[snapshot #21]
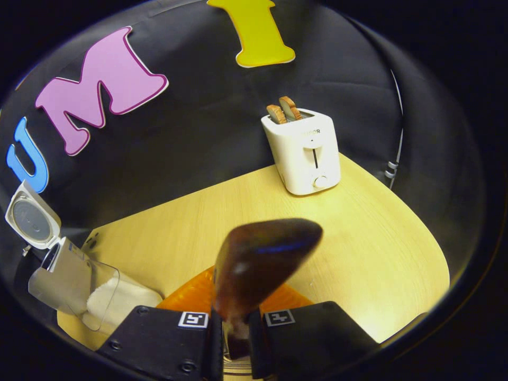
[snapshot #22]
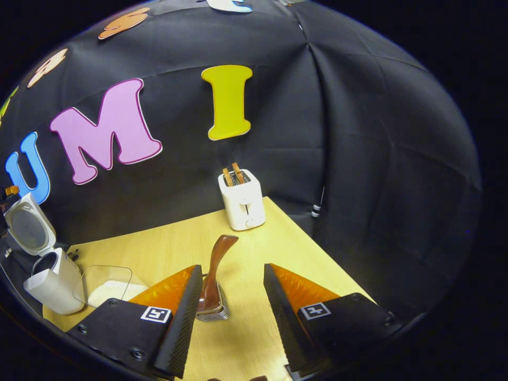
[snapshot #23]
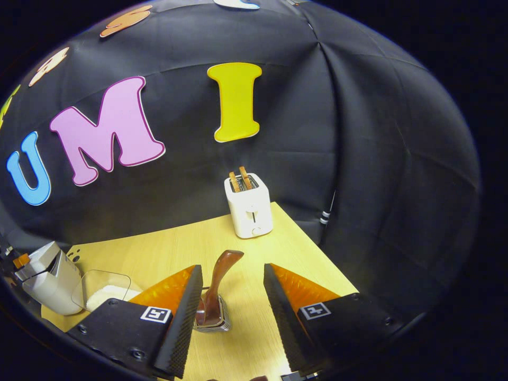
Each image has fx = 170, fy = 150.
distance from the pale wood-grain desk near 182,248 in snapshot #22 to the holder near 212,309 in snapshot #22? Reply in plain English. approx 31.5 cm
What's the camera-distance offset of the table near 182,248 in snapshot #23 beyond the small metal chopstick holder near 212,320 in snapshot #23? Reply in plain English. Looks like 30.1 cm.
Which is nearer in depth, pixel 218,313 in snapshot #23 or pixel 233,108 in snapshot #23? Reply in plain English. The nearer one is pixel 218,313 in snapshot #23.
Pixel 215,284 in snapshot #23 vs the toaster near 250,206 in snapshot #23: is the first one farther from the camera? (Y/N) N
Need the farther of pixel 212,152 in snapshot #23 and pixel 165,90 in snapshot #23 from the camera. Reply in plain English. Pixel 212,152 in snapshot #23 sits farther back.
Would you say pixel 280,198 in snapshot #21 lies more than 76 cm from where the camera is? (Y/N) N
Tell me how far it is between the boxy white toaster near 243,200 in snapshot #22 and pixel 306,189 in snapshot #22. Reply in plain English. My estimate is 33.0 cm.
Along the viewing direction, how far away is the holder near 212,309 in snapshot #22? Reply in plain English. Its depth is about 21.4 cm.
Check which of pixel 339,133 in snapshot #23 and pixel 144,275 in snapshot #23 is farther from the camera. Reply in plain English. Pixel 339,133 in snapshot #23 is the farther one.
